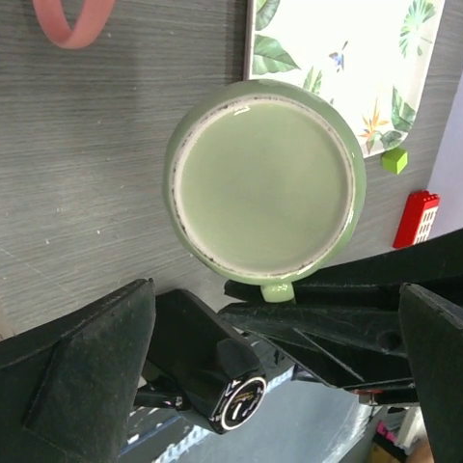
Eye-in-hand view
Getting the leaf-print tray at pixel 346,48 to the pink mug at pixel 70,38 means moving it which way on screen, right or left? left
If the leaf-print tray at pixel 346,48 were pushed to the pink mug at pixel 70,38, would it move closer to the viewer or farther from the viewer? closer
